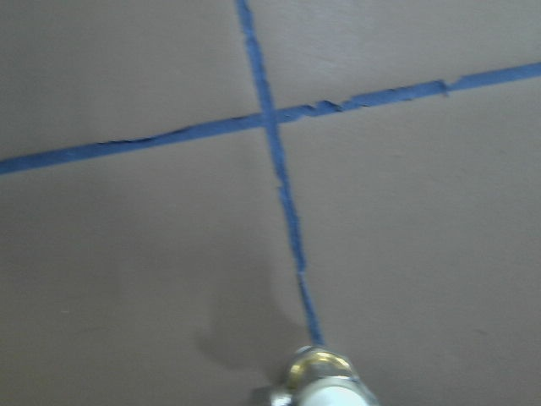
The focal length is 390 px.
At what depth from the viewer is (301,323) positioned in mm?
257

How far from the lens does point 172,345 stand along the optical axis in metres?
0.254

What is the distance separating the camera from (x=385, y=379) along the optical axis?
255 millimetres

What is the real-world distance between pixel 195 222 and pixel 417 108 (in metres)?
0.171

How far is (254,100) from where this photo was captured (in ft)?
0.887

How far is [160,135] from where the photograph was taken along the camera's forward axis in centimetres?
26.7

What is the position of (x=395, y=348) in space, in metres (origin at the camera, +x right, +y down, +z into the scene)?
(0.081, 0.093, 0.257)

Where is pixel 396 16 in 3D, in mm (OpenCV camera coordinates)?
(89, -135, 280)

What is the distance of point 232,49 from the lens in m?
0.274

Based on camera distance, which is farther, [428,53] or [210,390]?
[428,53]

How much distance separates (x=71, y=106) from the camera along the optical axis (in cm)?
26.7

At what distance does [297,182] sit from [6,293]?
0.669 feet

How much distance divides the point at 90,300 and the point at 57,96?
140mm

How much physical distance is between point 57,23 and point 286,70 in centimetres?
16.3

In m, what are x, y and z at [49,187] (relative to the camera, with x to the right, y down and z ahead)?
(-0.147, -0.012, 0.261)

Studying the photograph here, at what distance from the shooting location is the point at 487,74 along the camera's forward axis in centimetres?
27.8

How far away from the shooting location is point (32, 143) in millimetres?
264

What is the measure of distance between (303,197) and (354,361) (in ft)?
0.368

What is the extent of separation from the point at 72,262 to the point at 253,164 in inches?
5.31
